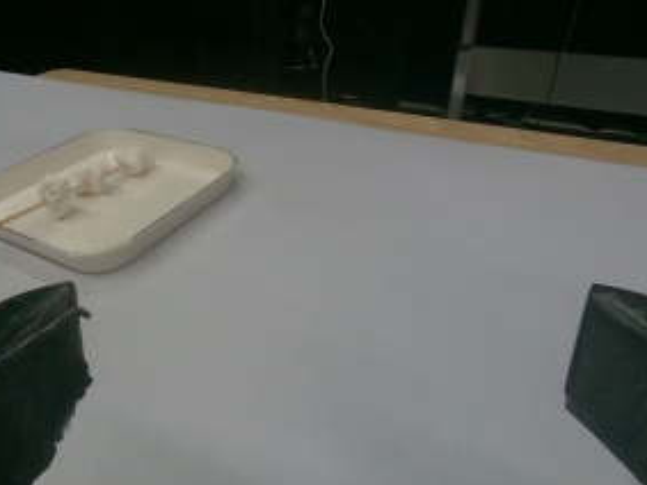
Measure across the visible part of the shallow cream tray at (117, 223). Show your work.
Real size ~ 15.6 cm
Edge pixels: (10, 241), (214, 149)
Apparent size = sqrt((214 - 10)**2 + (241 - 149)**2) = 224 px
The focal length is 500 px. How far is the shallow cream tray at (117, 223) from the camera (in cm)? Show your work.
Depth = focal length * real size / apparent size = 500 * 15.6 / 224 = 34.8 cm
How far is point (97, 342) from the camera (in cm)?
24.0
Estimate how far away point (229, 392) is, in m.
0.213
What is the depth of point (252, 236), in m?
0.308
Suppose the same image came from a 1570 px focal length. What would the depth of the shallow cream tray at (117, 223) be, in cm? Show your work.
Depth = focal length * real size / apparent size = 1570 * 15.6 / 224 = 109.3 cm
